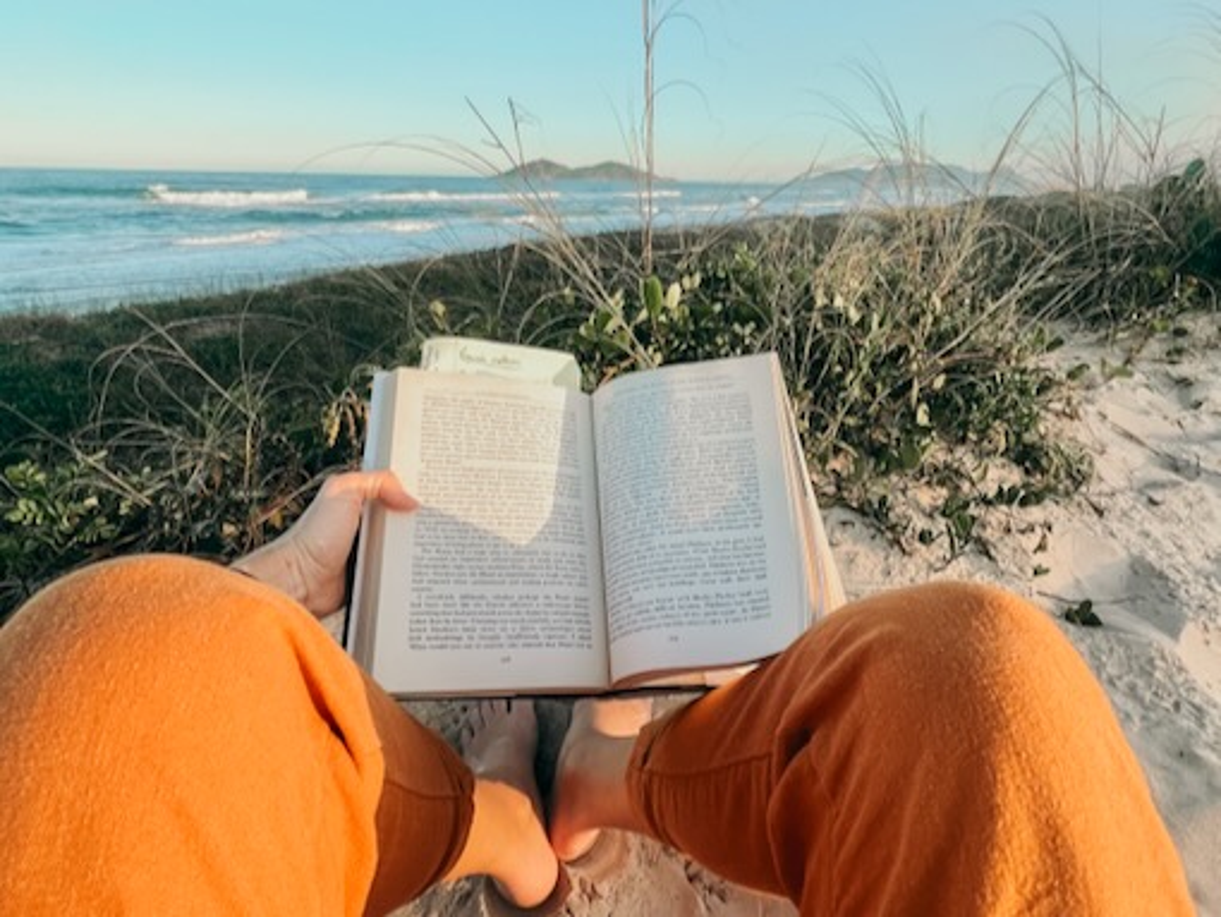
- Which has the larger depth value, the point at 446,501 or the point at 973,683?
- the point at 446,501
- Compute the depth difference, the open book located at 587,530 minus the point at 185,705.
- 9.9 inches
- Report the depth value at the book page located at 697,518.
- 30.4 inches
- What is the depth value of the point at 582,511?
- 31.7 inches
